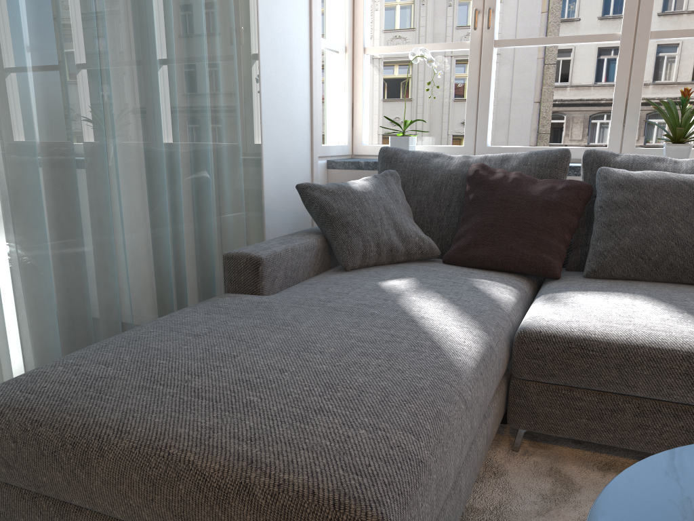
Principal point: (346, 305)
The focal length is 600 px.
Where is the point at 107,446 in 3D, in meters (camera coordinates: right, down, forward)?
(-0.42, 0.25, 1.06)

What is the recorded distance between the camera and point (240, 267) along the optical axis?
6.45ft

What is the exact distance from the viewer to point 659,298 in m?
1.89

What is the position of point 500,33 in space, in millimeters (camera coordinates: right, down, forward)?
(13935, -24672, 54408)

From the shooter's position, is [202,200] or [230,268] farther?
[202,200]

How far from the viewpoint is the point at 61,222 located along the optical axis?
1645 millimetres

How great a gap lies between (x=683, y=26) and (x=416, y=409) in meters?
57.8

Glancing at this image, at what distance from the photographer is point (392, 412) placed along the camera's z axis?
112cm

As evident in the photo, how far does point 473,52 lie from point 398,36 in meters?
61.2

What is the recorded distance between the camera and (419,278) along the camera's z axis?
2.13 m

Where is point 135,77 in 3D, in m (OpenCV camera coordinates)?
(-0.65, -0.70, 1.83)

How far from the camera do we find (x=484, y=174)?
240cm

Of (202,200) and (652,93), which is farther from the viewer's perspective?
(652,93)

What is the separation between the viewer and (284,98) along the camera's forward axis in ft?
8.69

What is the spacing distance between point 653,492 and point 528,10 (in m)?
60.2

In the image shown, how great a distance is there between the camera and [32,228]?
1566 mm

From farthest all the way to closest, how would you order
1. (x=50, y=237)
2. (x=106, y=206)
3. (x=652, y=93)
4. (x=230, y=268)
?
1. (x=652, y=93)
2. (x=230, y=268)
3. (x=106, y=206)
4. (x=50, y=237)

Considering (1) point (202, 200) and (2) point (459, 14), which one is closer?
(1) point (202, 200)

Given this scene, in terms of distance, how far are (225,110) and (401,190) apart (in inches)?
31.0

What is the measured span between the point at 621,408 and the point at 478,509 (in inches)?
19.0

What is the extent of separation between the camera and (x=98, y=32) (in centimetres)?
169

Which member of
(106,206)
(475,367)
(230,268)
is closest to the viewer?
(475,367)

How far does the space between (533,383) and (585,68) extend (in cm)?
5846
